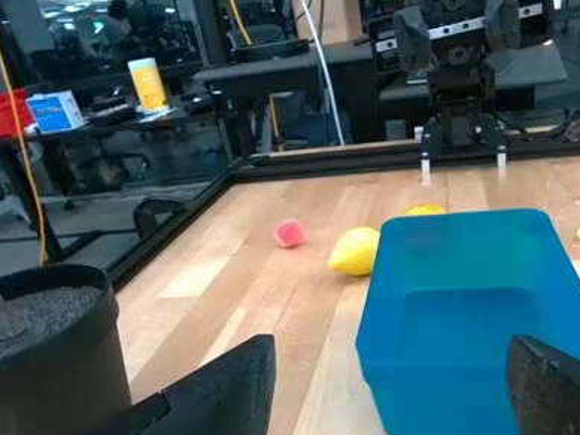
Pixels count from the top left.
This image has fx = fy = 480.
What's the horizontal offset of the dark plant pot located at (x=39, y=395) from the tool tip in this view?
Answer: It's 0.175 m to the left.
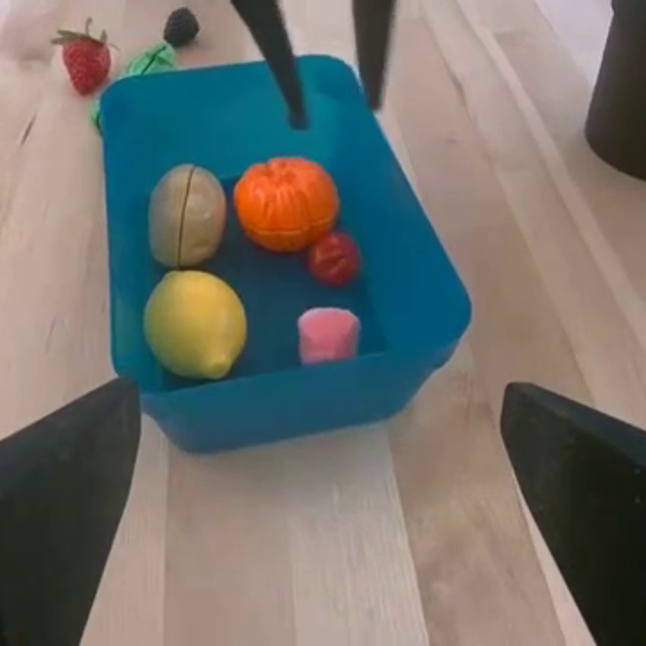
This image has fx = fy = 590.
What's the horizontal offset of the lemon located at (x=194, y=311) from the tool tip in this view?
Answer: It's 0.041 m to the left.
